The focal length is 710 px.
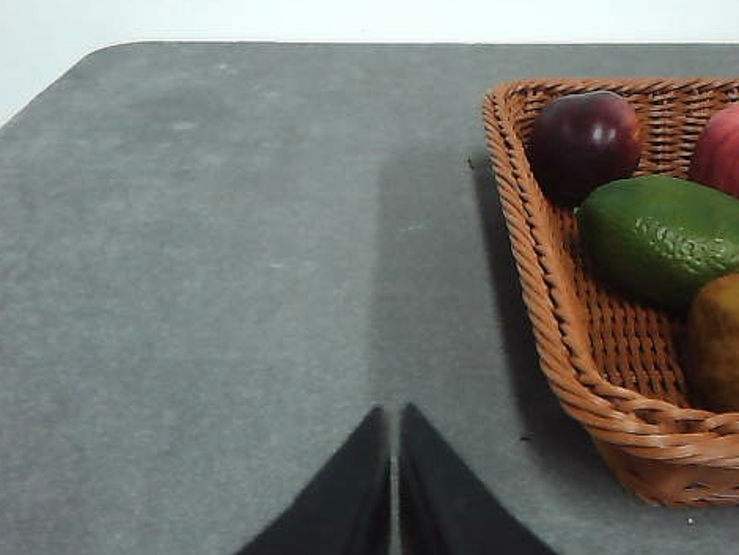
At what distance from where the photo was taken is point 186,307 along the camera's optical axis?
1.137ft

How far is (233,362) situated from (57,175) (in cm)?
22.9

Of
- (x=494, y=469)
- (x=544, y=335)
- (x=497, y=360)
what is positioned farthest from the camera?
(x=497, y=360)

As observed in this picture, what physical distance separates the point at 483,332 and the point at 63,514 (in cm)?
18.2

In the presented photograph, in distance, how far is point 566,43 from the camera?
0.695 m

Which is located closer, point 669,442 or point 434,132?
point 669,442

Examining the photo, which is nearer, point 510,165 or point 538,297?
point 538,297

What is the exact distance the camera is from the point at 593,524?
24.3 cm

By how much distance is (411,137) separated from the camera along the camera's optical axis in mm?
510

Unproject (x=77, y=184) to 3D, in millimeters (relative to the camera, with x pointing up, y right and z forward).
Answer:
(58, -182, 453)

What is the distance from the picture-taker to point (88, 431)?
28.3 cm

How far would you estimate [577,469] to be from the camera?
0.262m

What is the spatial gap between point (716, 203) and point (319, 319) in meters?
0.183

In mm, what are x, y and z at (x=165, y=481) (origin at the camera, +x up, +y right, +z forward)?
(-73, -73, 262)

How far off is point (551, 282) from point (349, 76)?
42.1 cm

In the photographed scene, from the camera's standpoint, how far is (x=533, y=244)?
0.278 m

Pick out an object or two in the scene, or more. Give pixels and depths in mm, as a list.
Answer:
- brown wicker basket (573, 334): 228 mm
- dark red fruit (587, 145): 368 mm
- green fruit (670, 236): 295 mm

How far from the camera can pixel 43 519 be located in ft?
0.821
